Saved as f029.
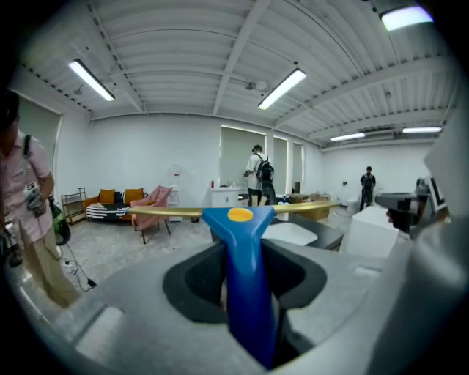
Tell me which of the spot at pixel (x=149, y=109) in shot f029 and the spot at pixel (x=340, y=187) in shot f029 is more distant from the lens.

That's the spot at pixel (x=340, y=187) in shot f029.

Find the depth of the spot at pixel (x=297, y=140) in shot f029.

3.87 m or so.

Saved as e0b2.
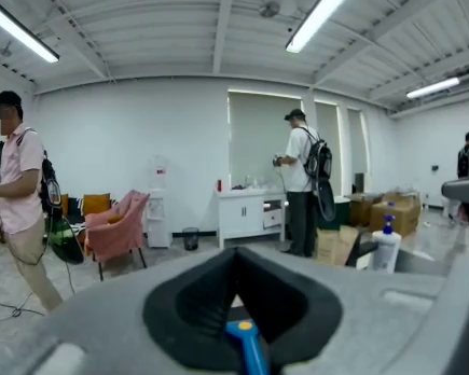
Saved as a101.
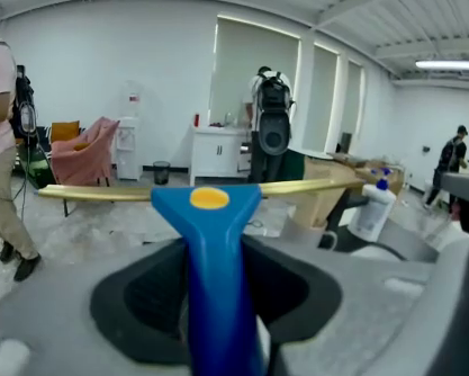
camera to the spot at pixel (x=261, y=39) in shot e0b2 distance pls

I'd estimate 1.66 m.

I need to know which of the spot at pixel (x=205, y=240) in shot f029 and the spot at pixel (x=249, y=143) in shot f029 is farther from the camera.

The spot at pixel (x=249, y=143) in shot f029 is the farther one.

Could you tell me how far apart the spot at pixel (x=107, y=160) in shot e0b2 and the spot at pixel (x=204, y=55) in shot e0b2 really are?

The distance is about 2.27 m.

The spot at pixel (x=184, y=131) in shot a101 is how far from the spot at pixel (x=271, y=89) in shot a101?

Roughly 1.37 m in a straight line.

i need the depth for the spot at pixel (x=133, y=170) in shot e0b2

It's 2.31 m away.

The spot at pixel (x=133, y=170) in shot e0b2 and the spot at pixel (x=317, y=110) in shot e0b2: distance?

I get 3.66 m.

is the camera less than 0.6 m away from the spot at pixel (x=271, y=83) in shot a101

No

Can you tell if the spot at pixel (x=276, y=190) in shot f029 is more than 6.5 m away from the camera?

No

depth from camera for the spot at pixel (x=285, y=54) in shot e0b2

Looks like 1.95 m.

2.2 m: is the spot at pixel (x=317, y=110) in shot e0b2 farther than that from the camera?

Yes

